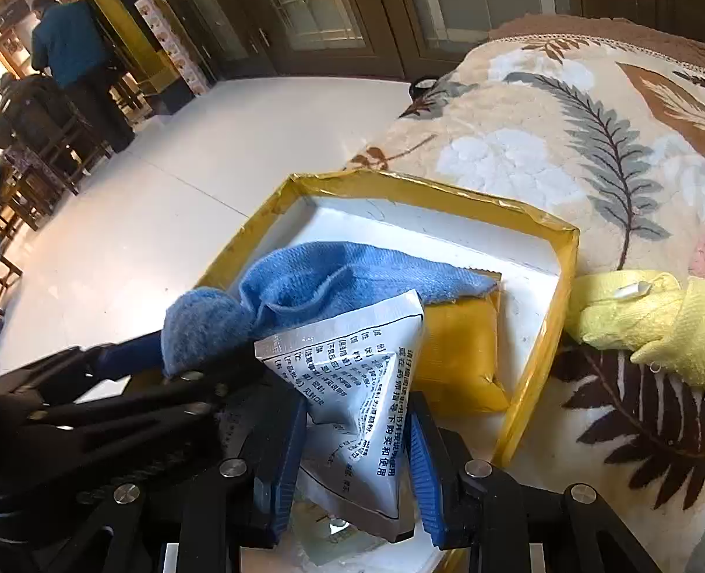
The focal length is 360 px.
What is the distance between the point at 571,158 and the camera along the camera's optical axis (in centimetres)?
20.7

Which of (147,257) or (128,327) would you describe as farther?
(147,257)

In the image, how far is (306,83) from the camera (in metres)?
1.490

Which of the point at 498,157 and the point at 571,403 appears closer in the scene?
the point at 571,403

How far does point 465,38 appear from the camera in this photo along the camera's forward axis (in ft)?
2.940

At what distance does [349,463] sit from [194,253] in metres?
1.026

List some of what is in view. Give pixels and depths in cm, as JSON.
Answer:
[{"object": "white sachet", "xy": [357, 390], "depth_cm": 11.3}, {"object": "blanket", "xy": [561, 128], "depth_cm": 22.5}, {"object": "box", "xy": [538, 221], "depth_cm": 14.3}]

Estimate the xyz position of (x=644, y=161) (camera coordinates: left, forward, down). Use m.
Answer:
(-0.212, 0.185, -0.098)

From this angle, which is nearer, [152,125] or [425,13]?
[425,13]

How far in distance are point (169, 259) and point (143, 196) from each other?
2.104ft

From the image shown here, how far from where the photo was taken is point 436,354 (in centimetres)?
13.9

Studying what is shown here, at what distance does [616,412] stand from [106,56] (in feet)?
9.785

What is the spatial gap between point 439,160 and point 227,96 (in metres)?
2.025

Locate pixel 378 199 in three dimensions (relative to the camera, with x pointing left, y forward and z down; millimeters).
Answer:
(-15, 207, -51)

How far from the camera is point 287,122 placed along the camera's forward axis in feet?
4.235

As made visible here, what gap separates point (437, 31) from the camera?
0.939m

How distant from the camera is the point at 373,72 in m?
1.283

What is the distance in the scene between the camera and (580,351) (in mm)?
150
